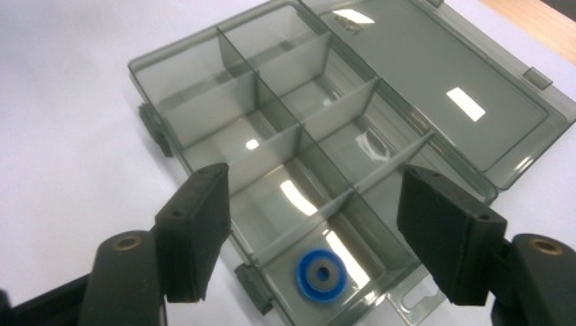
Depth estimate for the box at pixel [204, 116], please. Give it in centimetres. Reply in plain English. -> Looks like 19 cm.
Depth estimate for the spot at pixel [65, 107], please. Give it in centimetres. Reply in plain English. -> Looks like 22 cm.
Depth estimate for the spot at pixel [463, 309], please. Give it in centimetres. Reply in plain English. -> Looks like 17 cm.
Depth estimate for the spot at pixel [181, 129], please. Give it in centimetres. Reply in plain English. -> Looks like 19 cm.
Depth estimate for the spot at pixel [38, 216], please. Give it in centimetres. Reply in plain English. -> Looks like 18 cm.
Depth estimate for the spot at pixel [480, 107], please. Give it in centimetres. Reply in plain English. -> Looks like 23 cm.
